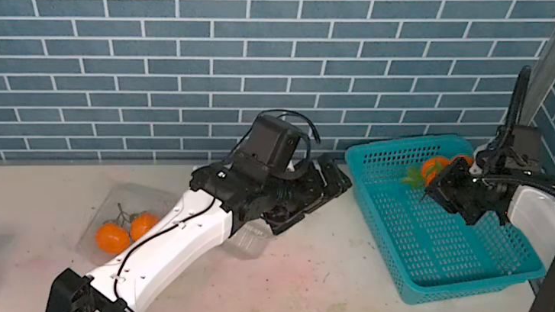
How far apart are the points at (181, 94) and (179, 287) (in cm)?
38.4
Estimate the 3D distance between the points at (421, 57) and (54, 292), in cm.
84.6
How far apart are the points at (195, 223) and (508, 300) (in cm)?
70.0
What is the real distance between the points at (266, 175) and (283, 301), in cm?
38.5
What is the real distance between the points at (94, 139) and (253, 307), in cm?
51.2
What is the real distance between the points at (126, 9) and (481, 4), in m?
0.623
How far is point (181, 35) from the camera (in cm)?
103.3
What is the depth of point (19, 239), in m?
1.097
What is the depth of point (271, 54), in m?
1.056
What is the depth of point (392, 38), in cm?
103.9
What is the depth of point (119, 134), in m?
1.220
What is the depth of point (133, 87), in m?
1.121
